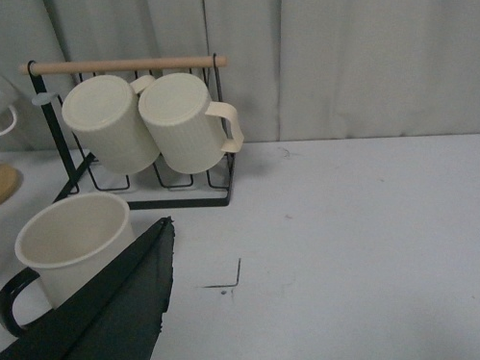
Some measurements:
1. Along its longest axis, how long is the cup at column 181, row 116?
0.11 m
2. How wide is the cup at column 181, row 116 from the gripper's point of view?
0.08 m
